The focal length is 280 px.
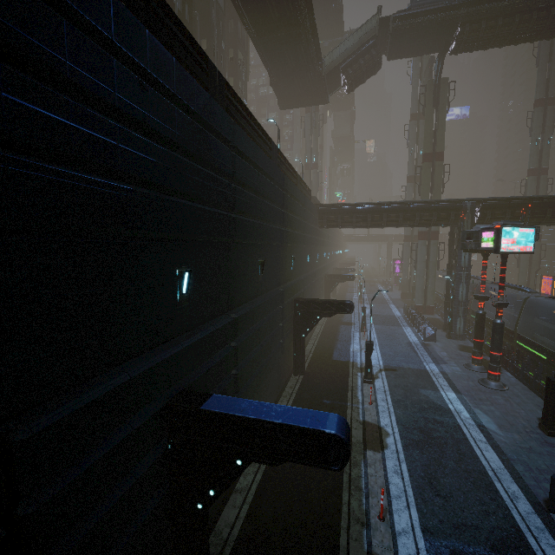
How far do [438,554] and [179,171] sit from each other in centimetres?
1159

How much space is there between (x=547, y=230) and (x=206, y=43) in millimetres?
66314

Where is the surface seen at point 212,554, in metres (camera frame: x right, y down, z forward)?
(-1.71, 7.33, 7.34)

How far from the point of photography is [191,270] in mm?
6457

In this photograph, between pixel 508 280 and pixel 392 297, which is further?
pixel 508 280

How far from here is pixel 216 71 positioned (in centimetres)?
805

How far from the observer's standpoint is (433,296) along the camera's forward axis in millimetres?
33625

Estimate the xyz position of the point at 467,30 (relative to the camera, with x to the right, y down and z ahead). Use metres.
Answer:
(17.80, -23.07, 25.95)

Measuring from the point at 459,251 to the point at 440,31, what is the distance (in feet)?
72.0

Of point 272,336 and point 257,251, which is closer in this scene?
point 257,251

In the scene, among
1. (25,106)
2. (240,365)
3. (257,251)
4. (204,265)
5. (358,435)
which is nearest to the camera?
(25,106)

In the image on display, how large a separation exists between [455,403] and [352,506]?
911 cm

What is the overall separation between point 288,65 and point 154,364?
32092mm

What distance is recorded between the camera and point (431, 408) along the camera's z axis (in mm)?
14156

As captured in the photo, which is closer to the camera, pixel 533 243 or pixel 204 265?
pixel 204 265

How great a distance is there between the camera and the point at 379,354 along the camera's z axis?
2136 cm

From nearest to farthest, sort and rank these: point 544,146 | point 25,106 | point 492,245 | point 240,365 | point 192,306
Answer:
point 25,106, point 192,306, point 240,365, point 492,245, point 544,146

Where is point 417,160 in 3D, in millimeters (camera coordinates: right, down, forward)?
(21181, -17640, 41969)

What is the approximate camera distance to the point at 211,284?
25.3 feet

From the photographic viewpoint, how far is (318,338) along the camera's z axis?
25016 millimetres

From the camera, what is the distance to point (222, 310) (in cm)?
842

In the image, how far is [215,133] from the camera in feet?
24.3

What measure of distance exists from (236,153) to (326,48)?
50316mm
